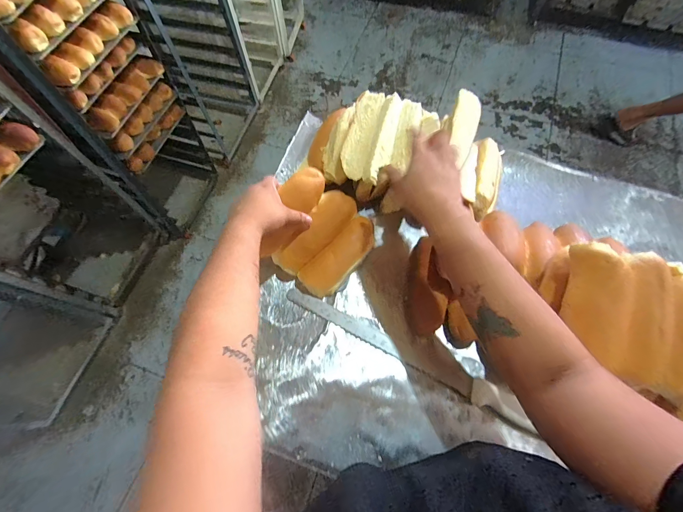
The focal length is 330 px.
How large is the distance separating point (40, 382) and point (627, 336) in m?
1.82

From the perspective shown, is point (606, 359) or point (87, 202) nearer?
point (606, 359)

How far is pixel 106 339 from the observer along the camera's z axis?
1292 millimetres

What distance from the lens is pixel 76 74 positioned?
2.830 ft

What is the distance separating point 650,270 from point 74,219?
1915 mm

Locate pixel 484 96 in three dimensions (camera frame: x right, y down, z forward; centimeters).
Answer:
(78.5, -87.8, 180.3)

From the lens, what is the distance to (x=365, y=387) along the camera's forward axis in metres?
0.46

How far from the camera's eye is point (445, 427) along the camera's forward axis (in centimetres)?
44.2

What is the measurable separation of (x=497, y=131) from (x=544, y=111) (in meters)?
0.28

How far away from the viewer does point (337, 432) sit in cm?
44.2

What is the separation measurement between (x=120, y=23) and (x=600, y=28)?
2.63m

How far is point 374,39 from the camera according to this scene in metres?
2.02

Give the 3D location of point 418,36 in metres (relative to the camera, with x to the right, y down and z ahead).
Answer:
(0.474, -1.352, 2.026)

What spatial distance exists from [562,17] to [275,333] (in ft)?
8.66

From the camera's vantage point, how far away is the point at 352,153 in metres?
0.52

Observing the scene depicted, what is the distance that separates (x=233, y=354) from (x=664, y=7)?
272.4 cm

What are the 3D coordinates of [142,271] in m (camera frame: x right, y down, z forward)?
(-0.853, 0.067, 1.406)

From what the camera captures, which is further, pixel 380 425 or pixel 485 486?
pixel 380 425

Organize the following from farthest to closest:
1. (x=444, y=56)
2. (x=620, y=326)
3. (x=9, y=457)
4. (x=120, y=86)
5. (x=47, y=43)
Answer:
1. (x=444, y=56)
2. (x=9, y=457)
3. (x=120, y=86)
4. (x=47, y=43)
5. (x=620, y=326)

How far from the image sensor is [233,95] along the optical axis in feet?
5.59

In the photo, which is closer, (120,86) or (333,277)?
(333,277)

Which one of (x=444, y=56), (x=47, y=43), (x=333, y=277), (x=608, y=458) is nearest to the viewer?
(x=608, y=458)

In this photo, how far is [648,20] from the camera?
6.117 feet
